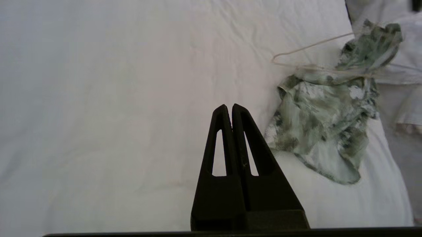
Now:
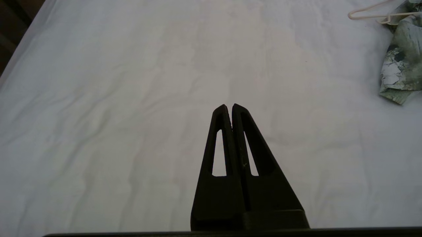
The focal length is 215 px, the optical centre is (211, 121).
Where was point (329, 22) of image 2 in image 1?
[241, 79]
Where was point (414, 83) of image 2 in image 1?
[281, 145]
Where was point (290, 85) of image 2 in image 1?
[202, 134]
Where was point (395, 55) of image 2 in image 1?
[276, 121]
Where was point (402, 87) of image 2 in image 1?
[274, 147]
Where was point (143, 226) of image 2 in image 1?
out of view
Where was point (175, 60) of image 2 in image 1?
[102, 96]
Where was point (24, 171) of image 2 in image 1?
out of view
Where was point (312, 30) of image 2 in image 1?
[227, 84]
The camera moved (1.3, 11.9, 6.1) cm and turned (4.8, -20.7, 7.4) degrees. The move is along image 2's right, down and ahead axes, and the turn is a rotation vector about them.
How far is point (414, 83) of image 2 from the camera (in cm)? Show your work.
Same point in image 1: (281, 145)
Lens distortion: small
Corrected for the turn = (281, 145) rotated by (-4.8, 20.7, -7.4) degrees = (390, 154)
Shift in y = 154 − 83 = 71 px
Pixels from centre = 154 − 121 = 33 px
Depth = (focal length × move down − pixels from centre × move ahead) / shift = (215 × 11.9 − 33 × 6.1) / 71 = (2558.5 − 201.3) / 71 = 2357.2 / 71 = 33.2 cm
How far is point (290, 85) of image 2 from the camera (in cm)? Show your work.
Same point in image 1: (202, 134)
Lens distortion: small
Corrected for the turn = (202, 134) rotated by (-4.8, 20.7, -7.4) degrees = (285, 149)
Shift in y = 149 − 85 = 64 px
Pixels from centre = 149 − 121 = 28 px
Depth = (focal length × move down − pixels from centre × move ahead) / shift = (215 × 11.9 − 28 × 6.1) / 64 = (2558.5 − 170.8) / 64 = 2387.7 / 64 = 37.3 cm
